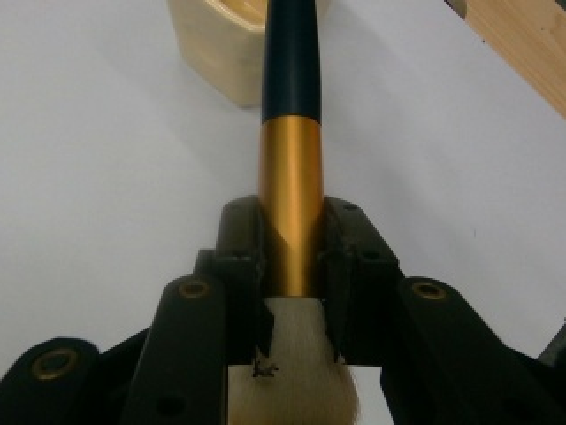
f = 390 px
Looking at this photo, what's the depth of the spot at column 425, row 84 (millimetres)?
326 mm
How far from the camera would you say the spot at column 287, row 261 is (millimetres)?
92 mm
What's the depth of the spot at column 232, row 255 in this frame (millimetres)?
77 mm
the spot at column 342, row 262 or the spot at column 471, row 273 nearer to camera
the spot at column 342, row 262
